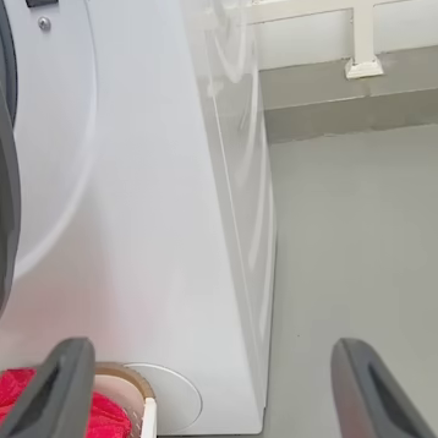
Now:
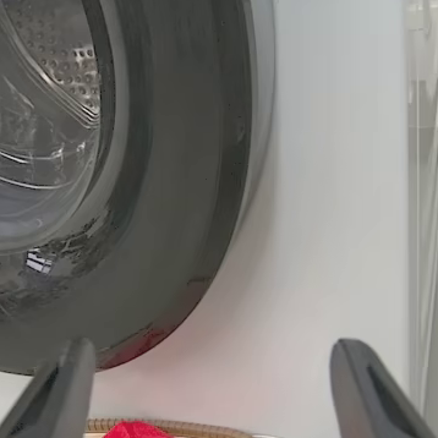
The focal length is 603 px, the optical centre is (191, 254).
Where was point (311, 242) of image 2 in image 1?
[143, 191]
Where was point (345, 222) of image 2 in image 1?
[166, 171]
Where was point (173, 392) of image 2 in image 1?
[51, 340]
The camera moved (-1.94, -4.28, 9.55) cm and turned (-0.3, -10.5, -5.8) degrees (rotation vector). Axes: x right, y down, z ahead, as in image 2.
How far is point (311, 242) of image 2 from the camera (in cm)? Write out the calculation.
Match in image 1: (143, 191)
Lens distortion: small
Corrected for the turn = (143, 191) rotated by (0.3, 10.5, 5.8) degrees = (260, 189)
Shift in y = 189 − 242 = -53 px
Pixels from centre = 189 − 254 = -65 px
Depth = (focal length × move down − pixels from centre × move ahead) / shift = (603 × (-4.28) − (-65) × 9.55) / (-53) = (-2580.84 − (-620.75)) / (-53) = -1960.09 / (-53) = 37.0 cm
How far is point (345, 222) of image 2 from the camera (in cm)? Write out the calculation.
Match in image 1: (166, 171)
Lens distortion: small
Corrected for the turn = (166, 171) rotated by (0.3, 10.5, 5.8) degrees = (286, 170)
Shift in x = 286 − 345 = -59 px
Pixels from centre = 286 − 191 = 95 px
Depth = (focal length × move right − pixels from centre × move ahead) / shift = (603 × (-1.94) − 95 × 9.55) / (-59) = (-1169.82 − 907.25) / (-59) = -2077.07 / (-59) = 35.2 cm
